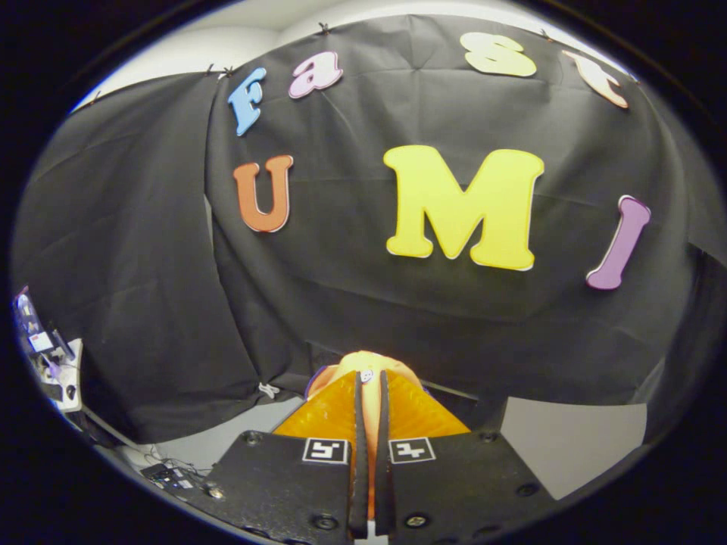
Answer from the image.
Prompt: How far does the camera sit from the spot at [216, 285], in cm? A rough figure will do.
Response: Around 96 cm.

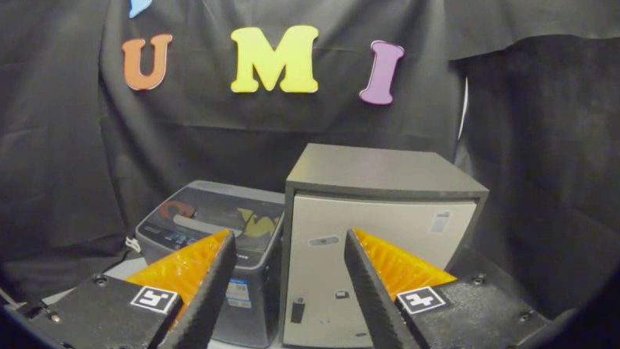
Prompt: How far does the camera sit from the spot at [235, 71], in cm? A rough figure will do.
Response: Around 91 cm.

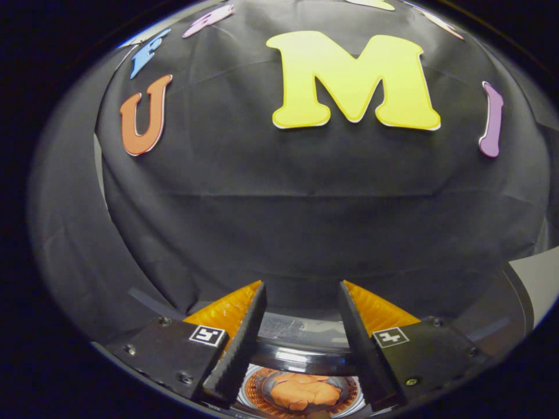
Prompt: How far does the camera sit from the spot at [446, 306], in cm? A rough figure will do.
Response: Around 46 cm.

